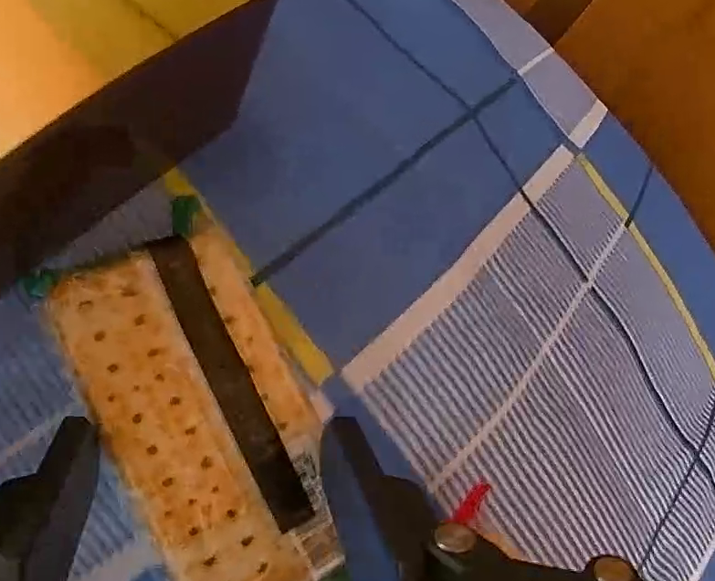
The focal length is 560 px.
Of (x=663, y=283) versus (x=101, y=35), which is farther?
(x=663, y=283)

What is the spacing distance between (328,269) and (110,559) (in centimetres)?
10.1

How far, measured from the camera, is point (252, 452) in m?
0.130

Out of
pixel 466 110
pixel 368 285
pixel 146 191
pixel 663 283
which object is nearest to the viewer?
pixel 146 191

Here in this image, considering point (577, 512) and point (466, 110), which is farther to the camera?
point (466, 110)

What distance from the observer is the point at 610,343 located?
21.2cm

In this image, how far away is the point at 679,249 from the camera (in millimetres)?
262

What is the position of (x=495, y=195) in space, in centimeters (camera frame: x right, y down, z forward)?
(5.4, -3.5, 20.8)

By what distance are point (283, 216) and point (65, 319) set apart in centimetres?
7.2

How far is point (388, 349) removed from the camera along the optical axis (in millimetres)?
167

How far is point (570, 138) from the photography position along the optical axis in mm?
246

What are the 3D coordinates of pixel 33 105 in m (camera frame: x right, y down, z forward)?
(-0.096, -0.058, 0.144)

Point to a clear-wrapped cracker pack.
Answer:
(165, 447)

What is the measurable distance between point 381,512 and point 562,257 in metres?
0.156

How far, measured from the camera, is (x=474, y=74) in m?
0.229

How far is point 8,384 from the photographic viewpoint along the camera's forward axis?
0.119 meters

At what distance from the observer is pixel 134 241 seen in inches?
5.61

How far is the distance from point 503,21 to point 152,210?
21.1 cm
